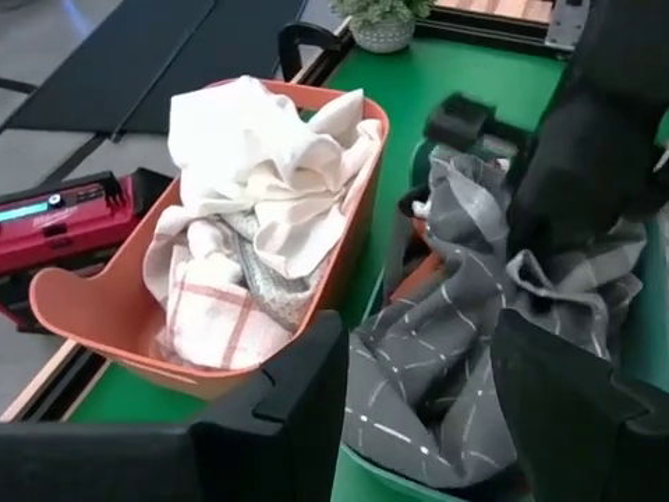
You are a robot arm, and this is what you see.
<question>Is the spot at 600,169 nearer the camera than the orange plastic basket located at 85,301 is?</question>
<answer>Yep.</answer>
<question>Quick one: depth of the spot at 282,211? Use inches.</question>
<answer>13.7 in.</answer>
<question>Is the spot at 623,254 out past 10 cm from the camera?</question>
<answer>Yep.</answer>
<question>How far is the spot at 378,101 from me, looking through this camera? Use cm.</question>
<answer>The spot at 378,101 sits about 60.9 cm away.</answer>
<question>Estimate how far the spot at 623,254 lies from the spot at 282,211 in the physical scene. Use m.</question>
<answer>roughly 0.233 m</answer>
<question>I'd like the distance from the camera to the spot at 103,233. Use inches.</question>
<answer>The depth is 46.2 in.</answer>
